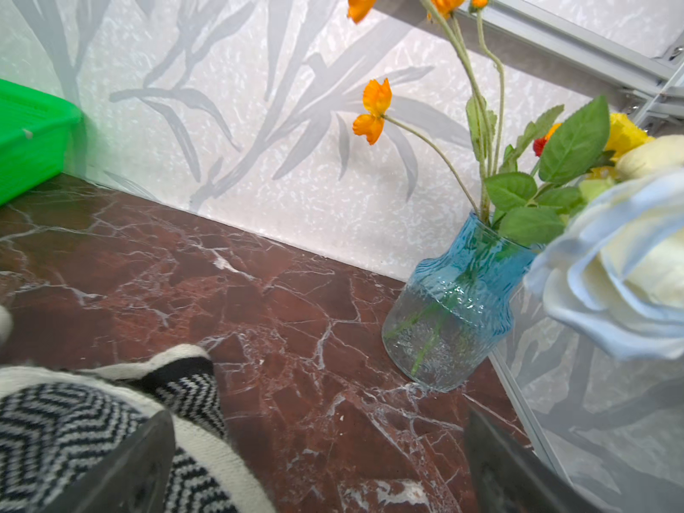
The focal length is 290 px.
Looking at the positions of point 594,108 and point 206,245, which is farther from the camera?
point 206,245

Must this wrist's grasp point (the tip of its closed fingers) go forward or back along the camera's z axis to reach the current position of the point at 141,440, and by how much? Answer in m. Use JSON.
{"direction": "back", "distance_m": 0.023}

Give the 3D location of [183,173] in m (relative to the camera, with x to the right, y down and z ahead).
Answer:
(-0.284, -0.138, 0.490)

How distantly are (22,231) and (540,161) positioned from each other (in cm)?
57.0

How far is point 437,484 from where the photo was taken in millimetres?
289

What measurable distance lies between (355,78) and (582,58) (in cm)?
29.3

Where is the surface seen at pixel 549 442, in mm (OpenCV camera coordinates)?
(263, 223, 391)

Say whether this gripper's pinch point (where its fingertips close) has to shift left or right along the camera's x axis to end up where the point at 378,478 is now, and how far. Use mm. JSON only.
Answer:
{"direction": "right", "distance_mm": 41}

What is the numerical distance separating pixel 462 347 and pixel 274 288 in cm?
25.4

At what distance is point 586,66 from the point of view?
40.8cm

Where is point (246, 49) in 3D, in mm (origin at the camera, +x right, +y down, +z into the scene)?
(-139, -280, 409)

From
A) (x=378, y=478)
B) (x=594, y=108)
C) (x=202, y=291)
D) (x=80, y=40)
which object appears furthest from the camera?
(x=80, y=40)

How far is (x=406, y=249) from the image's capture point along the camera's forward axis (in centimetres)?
57.7

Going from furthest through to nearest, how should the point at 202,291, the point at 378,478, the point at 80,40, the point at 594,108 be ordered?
the point at 80,40, the point at 202,291, the point at 378,478, the point at 594,108

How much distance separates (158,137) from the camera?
46.1 centimetres

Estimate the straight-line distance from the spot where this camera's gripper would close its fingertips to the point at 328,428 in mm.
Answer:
224

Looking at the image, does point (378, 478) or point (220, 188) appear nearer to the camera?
point (378, 478)

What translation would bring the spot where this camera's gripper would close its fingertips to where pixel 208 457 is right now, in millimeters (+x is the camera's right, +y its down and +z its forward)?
(-77, 67, 79)

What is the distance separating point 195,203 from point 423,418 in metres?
0.49

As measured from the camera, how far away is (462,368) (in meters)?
0.36

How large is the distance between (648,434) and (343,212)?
46.9cm

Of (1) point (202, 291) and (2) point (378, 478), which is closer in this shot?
(2) point (378, 478)

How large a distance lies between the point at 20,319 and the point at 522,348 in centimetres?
69.5

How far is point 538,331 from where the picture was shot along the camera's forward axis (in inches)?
20.32

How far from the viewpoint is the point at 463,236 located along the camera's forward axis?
0.34 metres

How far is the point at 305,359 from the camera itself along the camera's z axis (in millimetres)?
342

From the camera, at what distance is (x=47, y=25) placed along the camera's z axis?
1.254 feet
